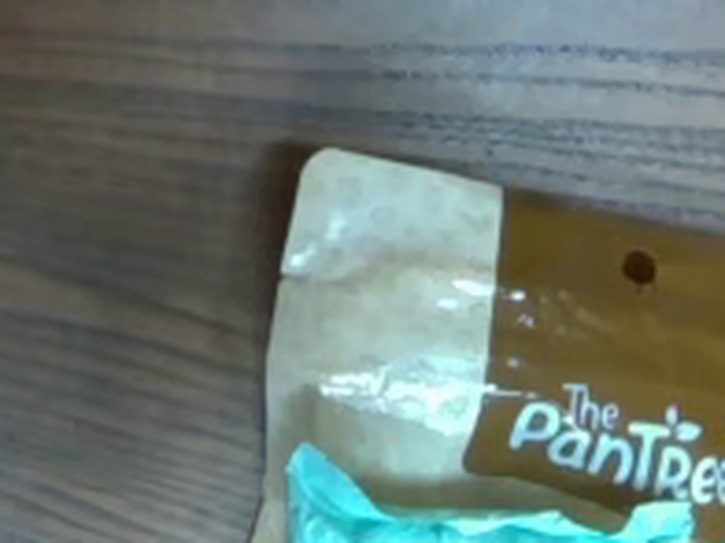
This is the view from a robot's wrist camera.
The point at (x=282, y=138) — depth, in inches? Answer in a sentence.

From where the picture was taken, the point at (x=282, y=138) is about 10.7 inches away.

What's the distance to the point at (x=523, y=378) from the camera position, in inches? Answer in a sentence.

Relative to the camera, the point at (x=523, y=378) sits at a depth of 9.8 inches.

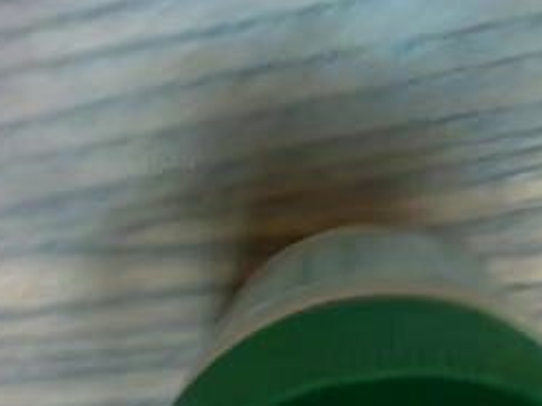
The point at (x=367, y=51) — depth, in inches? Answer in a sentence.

From where the picture was taken, the point at (x=367, y=51) is about 5.6 inches away.

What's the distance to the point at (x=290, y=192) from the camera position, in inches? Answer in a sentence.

Relative to the camera, the point at (x=290, y=192) sits at a depth of 5.8 inches.

